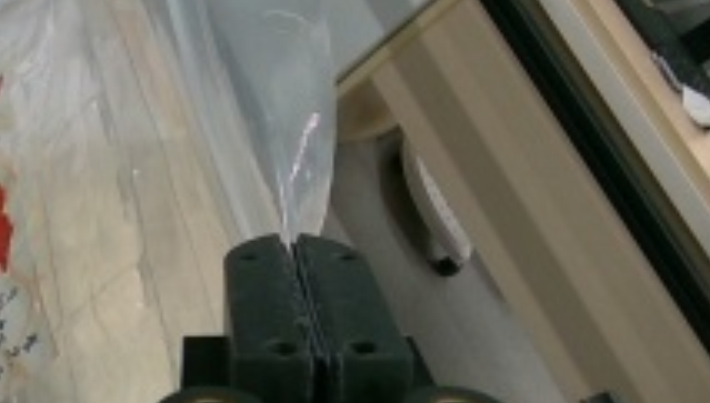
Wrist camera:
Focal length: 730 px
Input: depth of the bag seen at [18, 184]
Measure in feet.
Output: Roughly 0.5 ft.
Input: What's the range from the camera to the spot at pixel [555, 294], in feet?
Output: Roughly 4.8 ft from the viewpoint.
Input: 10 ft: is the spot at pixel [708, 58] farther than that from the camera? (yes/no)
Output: no
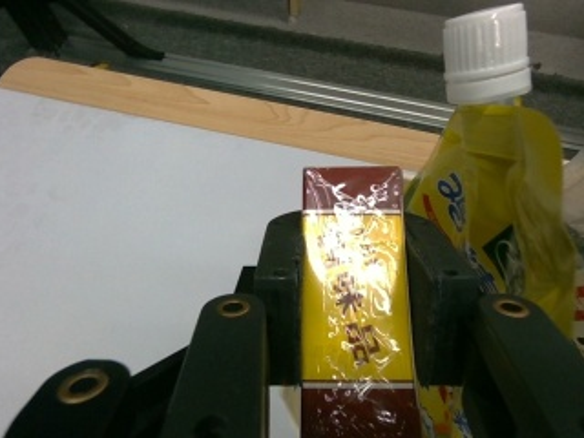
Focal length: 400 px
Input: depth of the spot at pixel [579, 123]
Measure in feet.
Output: Roughly 3.7 ft.
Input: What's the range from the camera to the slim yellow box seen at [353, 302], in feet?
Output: Roughly 0.3 ft from the viewpoint.
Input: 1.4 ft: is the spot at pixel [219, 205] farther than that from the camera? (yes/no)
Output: no
